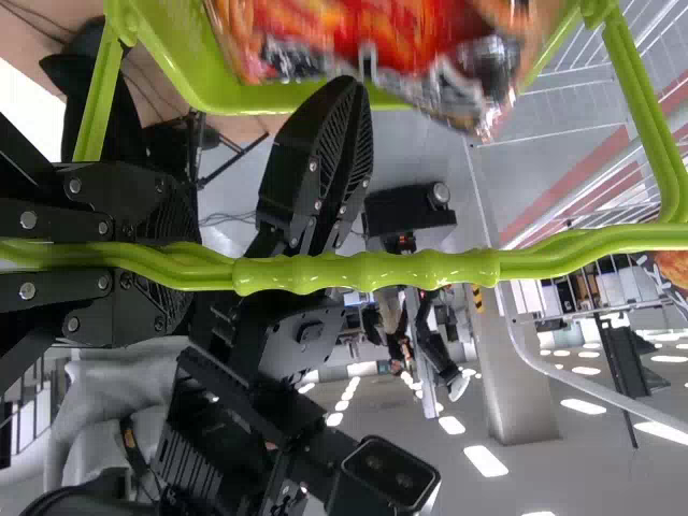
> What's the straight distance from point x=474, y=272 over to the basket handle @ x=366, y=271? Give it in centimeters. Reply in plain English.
Around 3.8 centimetres.
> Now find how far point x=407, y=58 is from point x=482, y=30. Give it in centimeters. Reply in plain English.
Around 4.3 centimetres.
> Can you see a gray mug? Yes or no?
no
